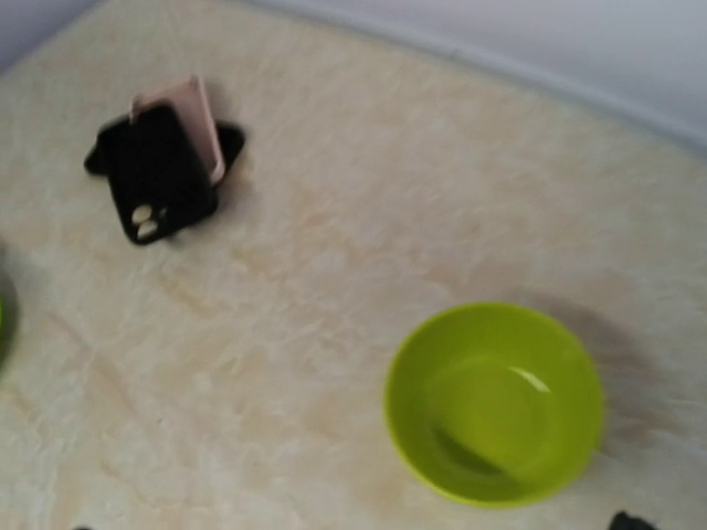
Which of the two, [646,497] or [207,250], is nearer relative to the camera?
[646,497]

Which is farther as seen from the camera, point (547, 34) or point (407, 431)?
point (547, 34)

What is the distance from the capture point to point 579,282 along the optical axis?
0.366 metres

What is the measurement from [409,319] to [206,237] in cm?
17.6

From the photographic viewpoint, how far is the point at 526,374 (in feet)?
1.046

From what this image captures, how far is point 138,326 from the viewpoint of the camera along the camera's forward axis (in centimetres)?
39.8

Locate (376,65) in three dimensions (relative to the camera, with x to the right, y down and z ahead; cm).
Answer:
(2.7, -19.5, 53.2)

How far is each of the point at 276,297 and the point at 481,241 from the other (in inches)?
5.94

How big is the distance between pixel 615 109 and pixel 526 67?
0.310 feet

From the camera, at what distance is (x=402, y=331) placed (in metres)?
0.366

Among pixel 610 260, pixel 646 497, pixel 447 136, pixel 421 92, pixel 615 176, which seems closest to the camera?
pixel 646 497

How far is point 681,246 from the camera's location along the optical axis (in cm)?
36.9

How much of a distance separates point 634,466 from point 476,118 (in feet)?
0.999

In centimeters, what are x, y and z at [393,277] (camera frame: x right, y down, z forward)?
(3.2, 0.8, 39.0)

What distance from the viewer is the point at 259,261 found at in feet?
1.366

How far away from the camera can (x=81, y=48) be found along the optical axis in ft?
2.160

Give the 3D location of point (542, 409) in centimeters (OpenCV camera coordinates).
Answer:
(11.2, 8.2, 30.8)

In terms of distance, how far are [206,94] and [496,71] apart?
0.288 m

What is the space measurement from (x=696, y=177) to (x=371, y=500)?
346 mm

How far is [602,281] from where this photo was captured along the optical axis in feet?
1.194

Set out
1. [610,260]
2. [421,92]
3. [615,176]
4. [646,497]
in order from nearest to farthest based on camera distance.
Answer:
[646,497] < [610,260] < [615,176] < [421,92]

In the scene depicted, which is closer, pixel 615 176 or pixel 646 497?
pixel 646 497

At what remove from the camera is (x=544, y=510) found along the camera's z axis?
0.289m
